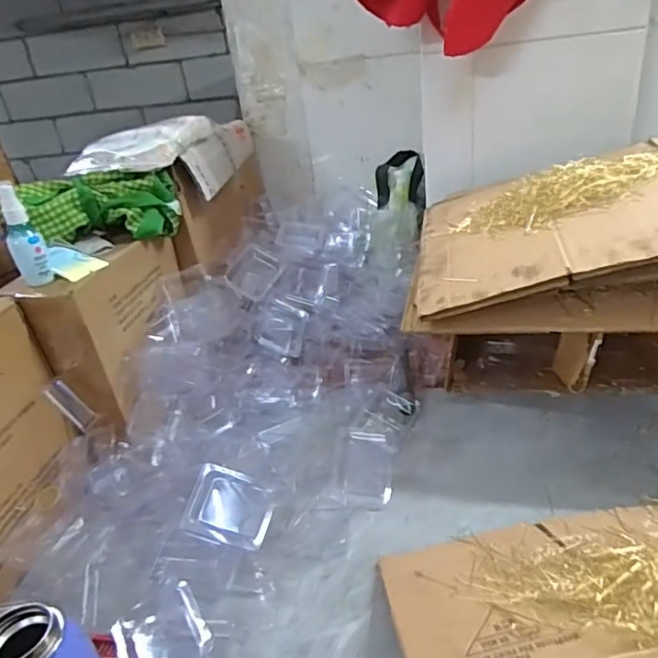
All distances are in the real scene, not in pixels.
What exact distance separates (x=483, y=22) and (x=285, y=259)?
0.44m

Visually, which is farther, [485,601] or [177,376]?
[177,376]

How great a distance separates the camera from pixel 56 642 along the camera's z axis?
1.278 ft

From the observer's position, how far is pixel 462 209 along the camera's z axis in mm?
860

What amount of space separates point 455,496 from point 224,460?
308 mm

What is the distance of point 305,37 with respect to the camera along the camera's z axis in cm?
107.0

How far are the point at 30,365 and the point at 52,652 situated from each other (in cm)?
37.2

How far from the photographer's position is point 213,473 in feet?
2.00

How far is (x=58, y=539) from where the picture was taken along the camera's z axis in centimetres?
61.7

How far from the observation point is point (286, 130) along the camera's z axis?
1153 millimetres

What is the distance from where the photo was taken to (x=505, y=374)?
85.2cm

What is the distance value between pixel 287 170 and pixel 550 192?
60.4 cm

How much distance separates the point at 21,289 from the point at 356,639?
56.5cm

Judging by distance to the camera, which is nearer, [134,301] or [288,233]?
[134,301]

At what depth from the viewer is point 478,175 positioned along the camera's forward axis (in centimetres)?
98.1

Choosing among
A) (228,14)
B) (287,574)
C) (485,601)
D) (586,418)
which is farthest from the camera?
(228,14)

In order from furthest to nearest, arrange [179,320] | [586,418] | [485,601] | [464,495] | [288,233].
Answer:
[288,233]
[179,320]
[586,418]
[464,495]
[485,601]

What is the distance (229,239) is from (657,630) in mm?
867

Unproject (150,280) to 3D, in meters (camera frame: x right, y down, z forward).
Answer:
(-0.272, -0.070, 0.849)

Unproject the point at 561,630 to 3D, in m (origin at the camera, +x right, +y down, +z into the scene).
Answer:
(0.178, 0.231, 0.388)

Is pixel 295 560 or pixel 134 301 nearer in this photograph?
pixel 295 560

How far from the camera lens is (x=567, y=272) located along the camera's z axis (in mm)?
587

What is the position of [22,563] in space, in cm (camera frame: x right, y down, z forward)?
(-35.6, 27.7, 62.4)
